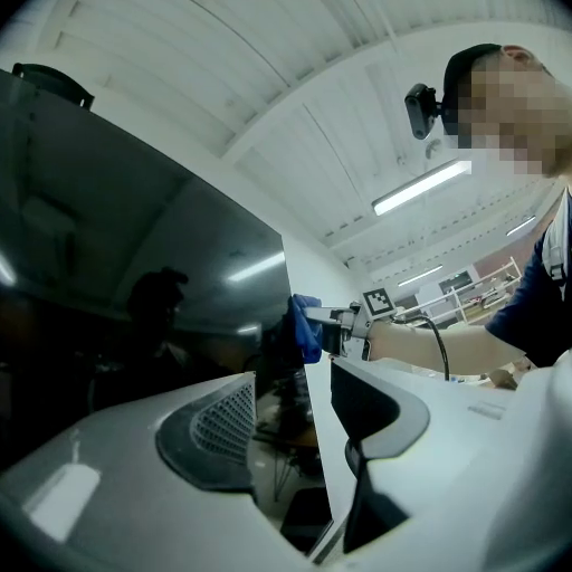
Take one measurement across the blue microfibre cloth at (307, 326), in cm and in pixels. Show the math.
True size: about 13.9 cm
Edges: (307, 296), (307, 363)
Apparent size = 363 - 296 = 67 px
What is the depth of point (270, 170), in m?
1.342
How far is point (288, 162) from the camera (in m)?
1.302
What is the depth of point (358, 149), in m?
1.229
